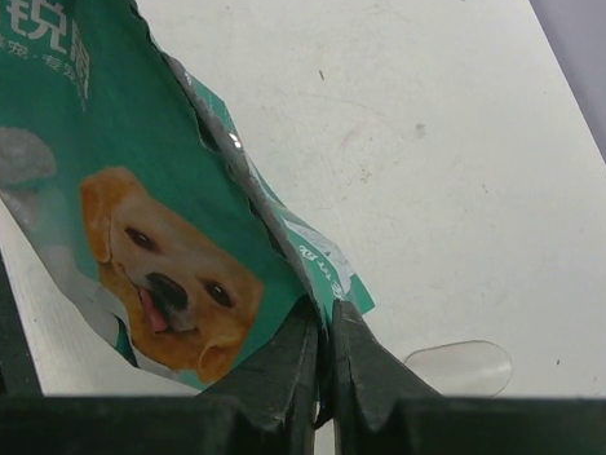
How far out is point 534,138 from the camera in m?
0.632

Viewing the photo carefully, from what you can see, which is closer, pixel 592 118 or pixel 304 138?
pixel 304 138

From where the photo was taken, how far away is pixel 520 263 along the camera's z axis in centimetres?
57.4

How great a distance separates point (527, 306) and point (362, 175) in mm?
242

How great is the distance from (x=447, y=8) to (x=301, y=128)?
0.921 feet

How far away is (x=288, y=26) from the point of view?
0.582 m

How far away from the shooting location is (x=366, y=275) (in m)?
0.520

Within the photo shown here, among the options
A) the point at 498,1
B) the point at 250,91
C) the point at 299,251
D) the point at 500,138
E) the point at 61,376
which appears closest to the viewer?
the point at 299,251

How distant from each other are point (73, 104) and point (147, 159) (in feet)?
0.149

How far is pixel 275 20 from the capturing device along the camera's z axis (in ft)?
1.906

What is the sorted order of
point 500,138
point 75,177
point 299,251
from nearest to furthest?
point 299,251
point 75,177
point 500,138

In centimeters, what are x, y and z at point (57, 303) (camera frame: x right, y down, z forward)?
(-20.6, 6.4, 43.8)

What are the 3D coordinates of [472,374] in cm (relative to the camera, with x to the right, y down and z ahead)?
(17.9, 15.5, 51.9)

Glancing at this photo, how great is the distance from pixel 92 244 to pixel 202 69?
345 mm

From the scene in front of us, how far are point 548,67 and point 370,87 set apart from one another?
0.902 feet

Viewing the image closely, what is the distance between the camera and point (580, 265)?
23.45 inches

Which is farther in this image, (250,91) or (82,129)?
(250,91)

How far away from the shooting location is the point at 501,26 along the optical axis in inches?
26.50

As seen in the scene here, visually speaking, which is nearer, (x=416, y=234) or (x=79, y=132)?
(x=79, y=132)

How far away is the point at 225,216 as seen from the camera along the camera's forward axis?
16.3 cm

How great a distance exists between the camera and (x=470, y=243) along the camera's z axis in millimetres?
564

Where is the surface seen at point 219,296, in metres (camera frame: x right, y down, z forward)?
(-0.030, 0.025, 0.188)

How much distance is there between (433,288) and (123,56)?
0.439 metres
